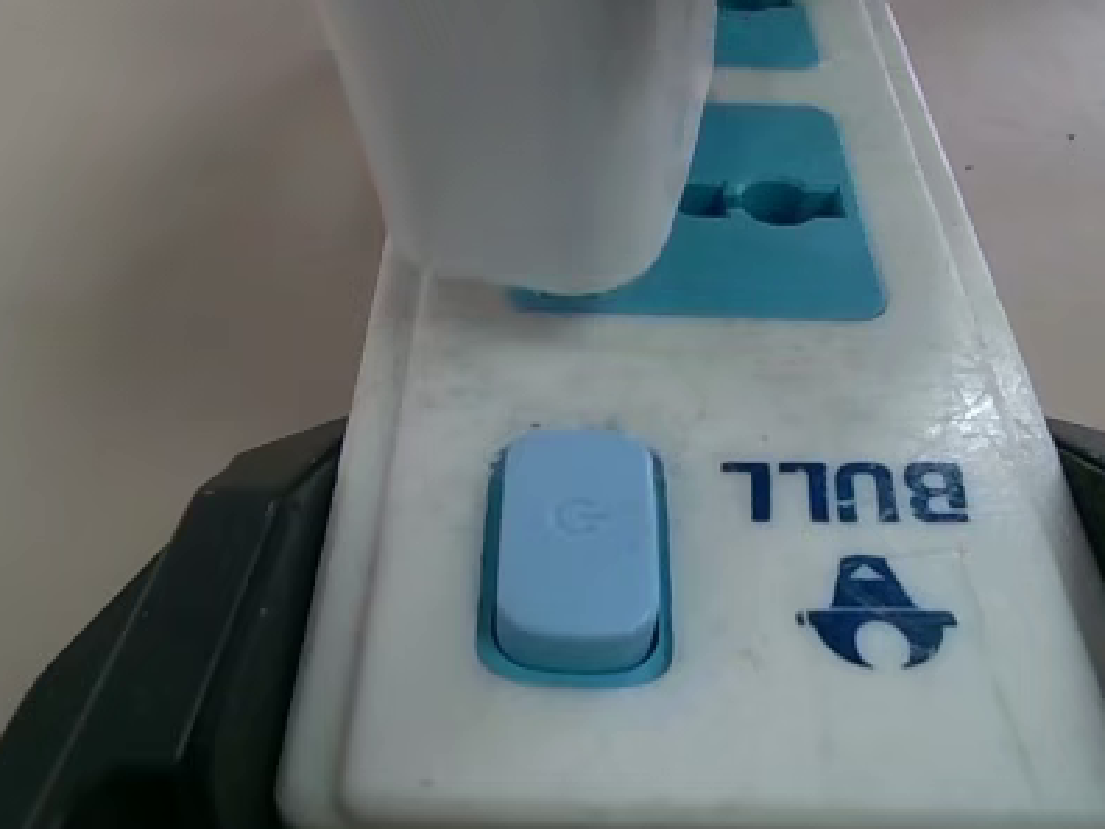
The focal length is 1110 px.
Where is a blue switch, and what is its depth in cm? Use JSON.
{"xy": [576, 601], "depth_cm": 7.2}
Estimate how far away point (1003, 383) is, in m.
0.091
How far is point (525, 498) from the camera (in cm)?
7.8
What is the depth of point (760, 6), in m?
0.134
